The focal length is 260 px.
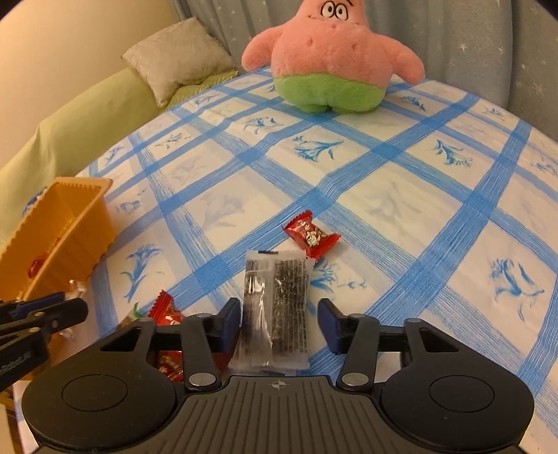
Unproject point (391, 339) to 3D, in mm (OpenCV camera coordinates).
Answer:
(40, 35, 83)

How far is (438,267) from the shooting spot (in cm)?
16.5

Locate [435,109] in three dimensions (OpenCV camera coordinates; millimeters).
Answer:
(240, -204, 310)

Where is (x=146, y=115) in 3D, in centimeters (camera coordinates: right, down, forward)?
(-65.7, -62.5, 106.5)

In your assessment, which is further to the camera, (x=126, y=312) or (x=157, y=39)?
(x=157, y=39)

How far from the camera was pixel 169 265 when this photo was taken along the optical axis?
0.221m

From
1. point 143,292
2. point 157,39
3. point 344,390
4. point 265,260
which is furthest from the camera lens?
point 157,39

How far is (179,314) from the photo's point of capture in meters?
0.156

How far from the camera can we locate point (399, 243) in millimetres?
185

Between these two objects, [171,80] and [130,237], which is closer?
[130,237]

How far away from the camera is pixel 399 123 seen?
290mm

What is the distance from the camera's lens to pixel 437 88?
0.366 meters

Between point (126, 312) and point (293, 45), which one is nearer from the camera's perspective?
point (126, 312)

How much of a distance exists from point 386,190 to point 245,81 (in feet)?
1.524

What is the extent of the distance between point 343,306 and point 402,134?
22.9cm

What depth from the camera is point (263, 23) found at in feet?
2.232

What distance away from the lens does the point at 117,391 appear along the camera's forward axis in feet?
0.149

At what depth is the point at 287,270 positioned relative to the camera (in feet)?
0.561

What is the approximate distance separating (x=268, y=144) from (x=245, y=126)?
7.3 centimetres

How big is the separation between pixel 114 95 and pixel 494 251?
1.426 meters

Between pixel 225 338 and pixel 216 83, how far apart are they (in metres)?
1.087

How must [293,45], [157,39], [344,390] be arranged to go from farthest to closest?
[157,39] > [293,45] > [344,390]

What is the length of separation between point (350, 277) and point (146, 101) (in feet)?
4.296
